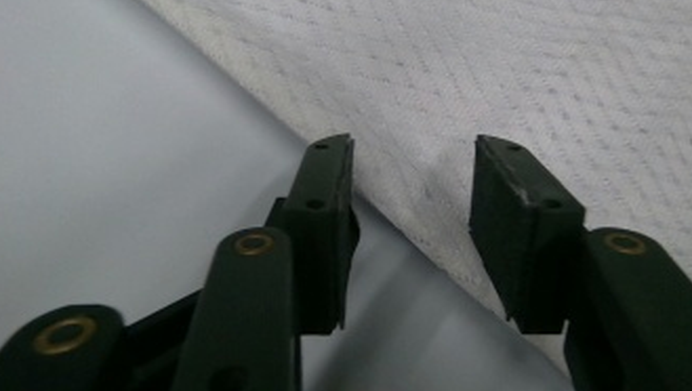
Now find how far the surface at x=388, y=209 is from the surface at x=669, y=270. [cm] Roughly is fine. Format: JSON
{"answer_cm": 6}

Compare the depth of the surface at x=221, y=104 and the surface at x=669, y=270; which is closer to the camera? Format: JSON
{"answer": "surface at x=669, y=270"}

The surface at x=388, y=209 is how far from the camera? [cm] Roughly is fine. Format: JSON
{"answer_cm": 11}

